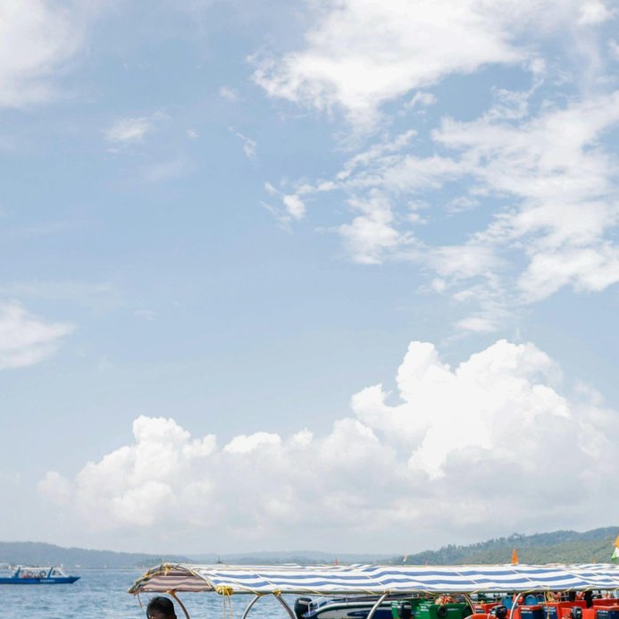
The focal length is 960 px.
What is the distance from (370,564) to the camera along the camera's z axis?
967cm

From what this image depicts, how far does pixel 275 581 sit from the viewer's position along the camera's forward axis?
24.7 ft

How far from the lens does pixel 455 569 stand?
896cm

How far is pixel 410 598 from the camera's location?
25.9ft

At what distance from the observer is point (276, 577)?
7848 mm

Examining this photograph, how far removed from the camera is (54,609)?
69886mm

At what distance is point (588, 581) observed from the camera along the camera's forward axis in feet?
28.1
